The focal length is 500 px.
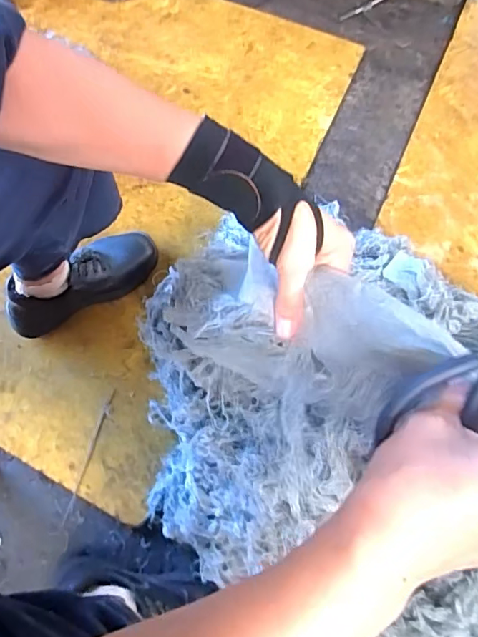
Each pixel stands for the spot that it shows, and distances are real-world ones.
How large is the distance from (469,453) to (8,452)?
696 mm

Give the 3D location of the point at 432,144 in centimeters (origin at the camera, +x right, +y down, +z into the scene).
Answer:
(36.2, -34.1, 95.0)

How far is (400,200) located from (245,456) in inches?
21.96

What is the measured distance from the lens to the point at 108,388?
79.7cm

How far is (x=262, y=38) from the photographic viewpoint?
0.999 metres

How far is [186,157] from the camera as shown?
341mm

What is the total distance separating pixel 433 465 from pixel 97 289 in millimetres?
621

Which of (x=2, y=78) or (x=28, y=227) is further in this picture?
(x=28, y=227)

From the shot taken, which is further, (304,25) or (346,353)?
(304,25)

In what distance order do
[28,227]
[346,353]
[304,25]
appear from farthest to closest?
1. [304,25]
2. [28,227]
3. [346,353]

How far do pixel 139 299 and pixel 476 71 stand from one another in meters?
0.811

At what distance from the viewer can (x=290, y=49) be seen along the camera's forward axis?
992 millimetres

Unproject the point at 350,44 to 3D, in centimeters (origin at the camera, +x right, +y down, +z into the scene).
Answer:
(23.1, -58.6, 99.9)

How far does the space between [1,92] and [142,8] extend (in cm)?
94.1

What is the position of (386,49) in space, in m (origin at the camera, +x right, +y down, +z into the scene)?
(0.305, -0.573, 1.007)

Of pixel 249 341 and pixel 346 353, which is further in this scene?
pixel 249 341

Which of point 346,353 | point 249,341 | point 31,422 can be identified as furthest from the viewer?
point 31,422

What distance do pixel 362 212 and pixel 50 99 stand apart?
716 mm

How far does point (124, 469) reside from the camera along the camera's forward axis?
76.7 cm

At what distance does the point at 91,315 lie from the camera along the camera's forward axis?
2.718 feet

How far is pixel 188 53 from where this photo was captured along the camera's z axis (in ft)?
3.296

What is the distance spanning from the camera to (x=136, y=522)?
2.454 ft

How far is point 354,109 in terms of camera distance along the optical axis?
3.168ft
